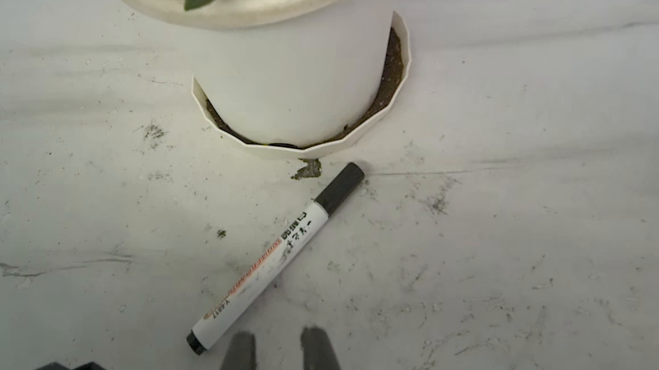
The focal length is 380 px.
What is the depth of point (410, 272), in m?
0.217
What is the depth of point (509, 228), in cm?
21.9
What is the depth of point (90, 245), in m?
0.261
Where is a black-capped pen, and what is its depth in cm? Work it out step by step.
Position in the image: (278, 250)
Edge pixels: (192, 348), (359, 167)
Span in the image = sqrt((359 - 192)**2 + (348 - 167)**2) = 246 px
Physical span ~ 13.7 cm
Distance = focal length * physical span / span in the image = 380 * 13.7 / 246 = 21.2 cm
